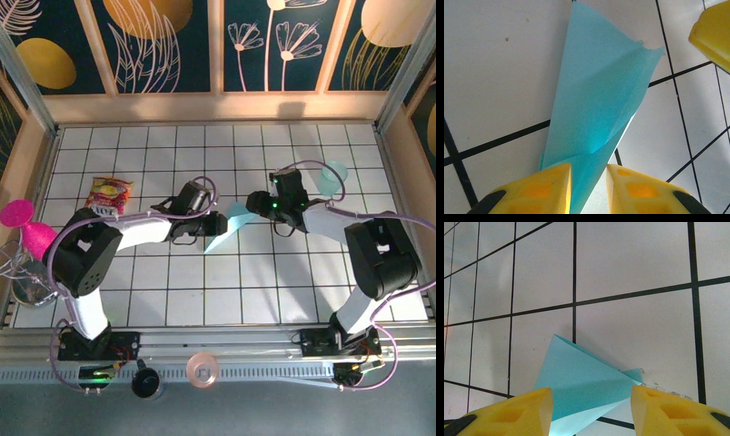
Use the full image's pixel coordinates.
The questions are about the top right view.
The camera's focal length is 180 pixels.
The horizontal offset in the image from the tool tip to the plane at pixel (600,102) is 0.9 cm right.
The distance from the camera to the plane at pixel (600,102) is 13.6 cm.
